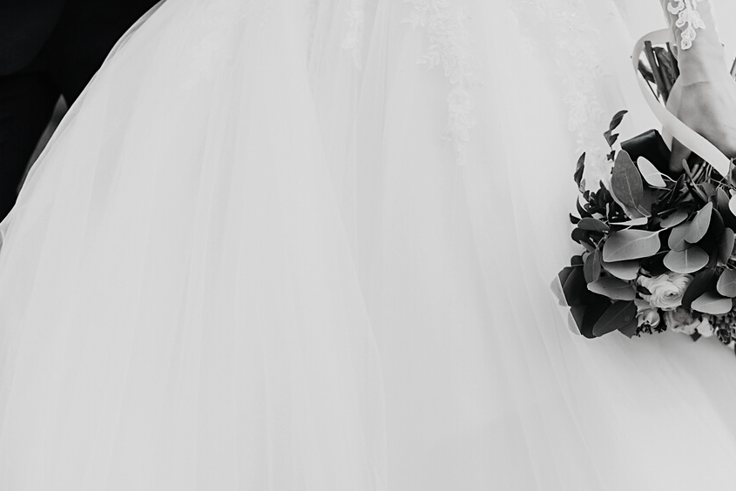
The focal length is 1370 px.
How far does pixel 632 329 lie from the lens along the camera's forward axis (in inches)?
79.4

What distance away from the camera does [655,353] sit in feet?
7.12

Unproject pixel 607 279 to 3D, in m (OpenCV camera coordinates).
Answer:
(0.35, 0.05, 1.97)

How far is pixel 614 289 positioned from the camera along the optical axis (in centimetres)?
197

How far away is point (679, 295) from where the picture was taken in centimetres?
196

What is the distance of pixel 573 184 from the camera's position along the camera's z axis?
219cm

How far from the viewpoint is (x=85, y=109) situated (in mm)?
2368

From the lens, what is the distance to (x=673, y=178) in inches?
79.2

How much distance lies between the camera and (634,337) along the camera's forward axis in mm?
2083

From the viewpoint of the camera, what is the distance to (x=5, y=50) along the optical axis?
255cm
